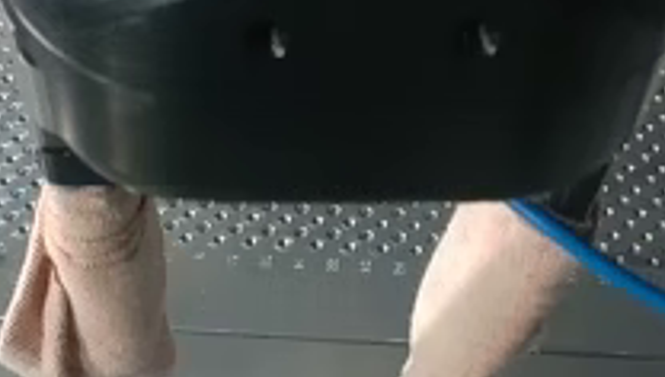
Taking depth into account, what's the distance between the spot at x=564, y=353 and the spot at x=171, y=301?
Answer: 222 millimetres.
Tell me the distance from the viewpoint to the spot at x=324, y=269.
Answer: 575 millimetres.
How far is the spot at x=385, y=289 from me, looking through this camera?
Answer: 568 millimetres.
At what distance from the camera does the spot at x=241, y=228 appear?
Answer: 594 millimetres.
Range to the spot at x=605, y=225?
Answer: 617 millimetres.
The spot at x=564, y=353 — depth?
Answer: 547 millimetres.
